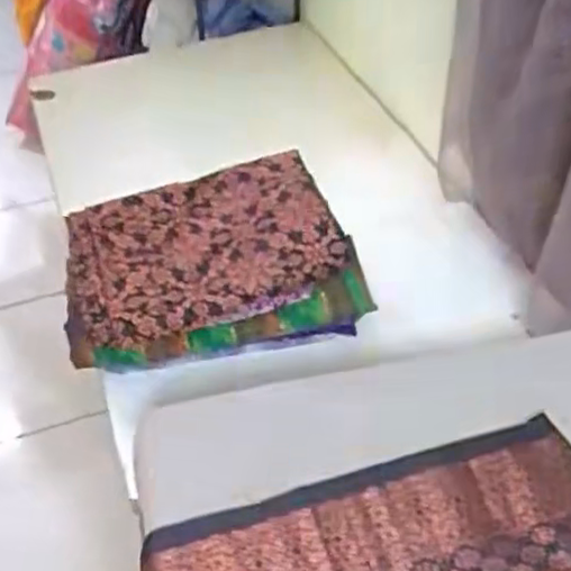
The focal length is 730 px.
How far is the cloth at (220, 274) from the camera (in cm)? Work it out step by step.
Endpoints: (65, 291), (354, 244)
Real size ~ 30.5 cm
Size in pixels = sqrt((354 - 65)**2 + (291 - 244)**2) = 293 px
Distance = focal length * real size / size in pixels = 730 * 30.5 / 293 = 76.0 cm
